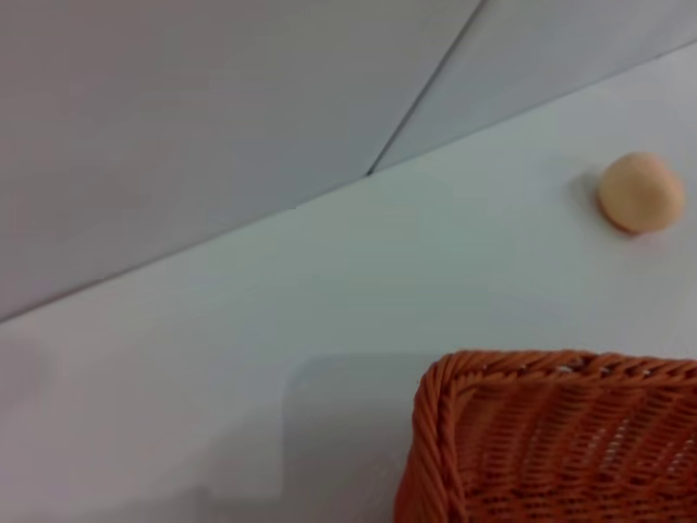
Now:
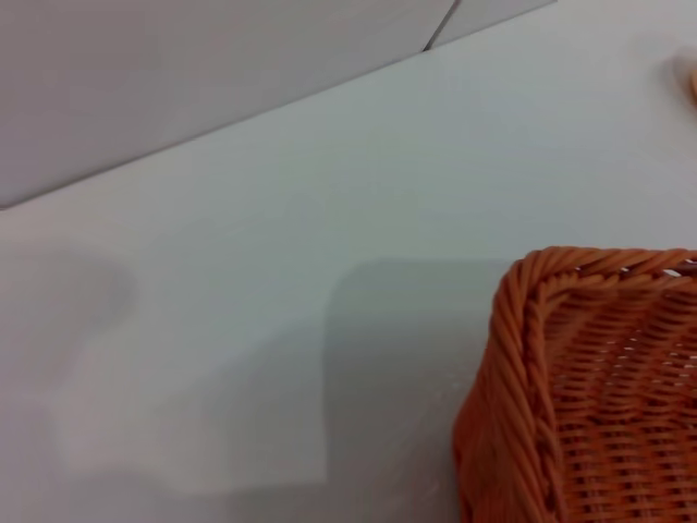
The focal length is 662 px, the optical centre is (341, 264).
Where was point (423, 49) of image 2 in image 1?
[366, 173]
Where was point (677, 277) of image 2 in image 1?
[569, 372]
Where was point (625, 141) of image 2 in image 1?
[541, 248]
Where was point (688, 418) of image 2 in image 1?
[598, 490]
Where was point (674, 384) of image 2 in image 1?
[582, 461]
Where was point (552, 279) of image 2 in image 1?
[461, 377]
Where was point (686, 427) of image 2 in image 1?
[596, 498]
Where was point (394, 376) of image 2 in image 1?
[343, 458]
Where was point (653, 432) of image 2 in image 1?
[568, 503]
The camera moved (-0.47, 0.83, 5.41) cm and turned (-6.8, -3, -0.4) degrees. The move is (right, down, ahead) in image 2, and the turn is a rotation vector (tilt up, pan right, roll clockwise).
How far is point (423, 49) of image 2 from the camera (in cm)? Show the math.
In image 1: (366, 173)
Lens distortion: small
With the camera's turn undone = (366, 173) rotated by (6.8, 3, 0.4) degrees = (403, 91)
Disparity in y = 91 - 49 = 42 px
Pixels from centre = 91 - 264 = -173 px
Depth = (focal length * move down - pixels from centre * move ahead) / disparity = (662 * 0.83 - (-173) * 5.41) / 42 = (549.46 - (-935.93)) / 42 = 1485.39 / 42 = 35.4 cm
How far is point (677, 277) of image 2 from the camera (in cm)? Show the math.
In image 1: (569, 372)
Lens distortion: small
With the camera's turn undone = (569, 372) rotated by (6.8, 3, 0.4) degrees = (605, 296)
Disparity in x = 605 - 677 = -72 px
Pixels from centre = 605 - 341 = 264 px
Depth = (focal length * move right - pixels from centre * move ahead) / disparity = (662 * (-0.47) - 264 * 5.41) / (-72) = (-311.14 - 1428.24) / (-72) = -1739.38 / (-72) = 24.2 cm
